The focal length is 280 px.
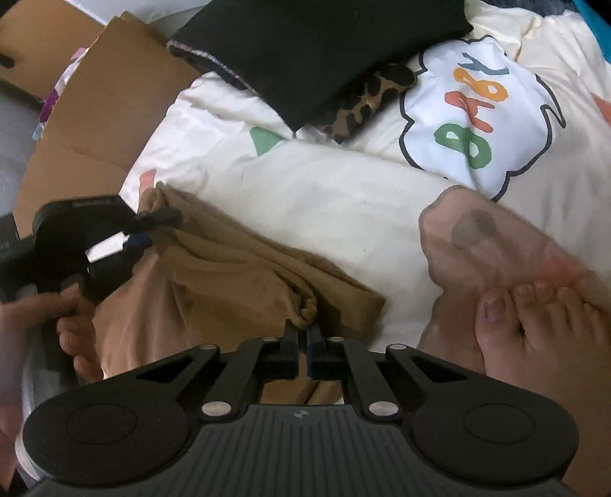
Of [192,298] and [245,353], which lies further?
[192,298]

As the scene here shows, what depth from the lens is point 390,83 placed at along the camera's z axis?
0.594 ft

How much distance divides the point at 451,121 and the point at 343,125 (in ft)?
0.271

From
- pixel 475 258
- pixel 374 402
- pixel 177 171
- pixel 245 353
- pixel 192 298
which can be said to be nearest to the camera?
pixel 374 402

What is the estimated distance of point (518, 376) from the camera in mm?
119

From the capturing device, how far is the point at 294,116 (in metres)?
0.203

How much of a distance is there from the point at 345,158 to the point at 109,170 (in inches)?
17.39

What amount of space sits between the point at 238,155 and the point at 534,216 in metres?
0.255

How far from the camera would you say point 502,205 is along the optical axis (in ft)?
0.487

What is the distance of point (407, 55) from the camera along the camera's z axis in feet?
0.592

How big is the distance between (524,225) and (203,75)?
436mm

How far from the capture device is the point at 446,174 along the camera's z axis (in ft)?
0.543

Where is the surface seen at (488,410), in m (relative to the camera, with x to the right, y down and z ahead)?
(0.043, 0.036, 0.047)

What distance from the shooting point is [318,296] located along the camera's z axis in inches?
6.64

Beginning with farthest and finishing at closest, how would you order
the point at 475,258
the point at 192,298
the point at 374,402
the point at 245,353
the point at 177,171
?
the point at 177,171 > the point at 192,298 > the point at 475,258 > the point at 245,353 > the point at 374,402

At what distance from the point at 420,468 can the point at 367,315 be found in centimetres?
13.1

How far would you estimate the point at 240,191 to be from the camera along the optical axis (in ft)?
0.798

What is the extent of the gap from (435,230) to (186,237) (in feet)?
0.589

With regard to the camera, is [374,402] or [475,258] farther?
[475,258]

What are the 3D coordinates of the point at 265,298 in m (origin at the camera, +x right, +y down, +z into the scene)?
(-0.022, 0.025, 0.164)

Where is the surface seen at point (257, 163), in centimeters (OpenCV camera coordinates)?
(-4.0, -8.1, 23.6)

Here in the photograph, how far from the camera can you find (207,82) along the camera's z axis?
1.052ft

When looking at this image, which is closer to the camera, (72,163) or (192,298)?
(192,298)
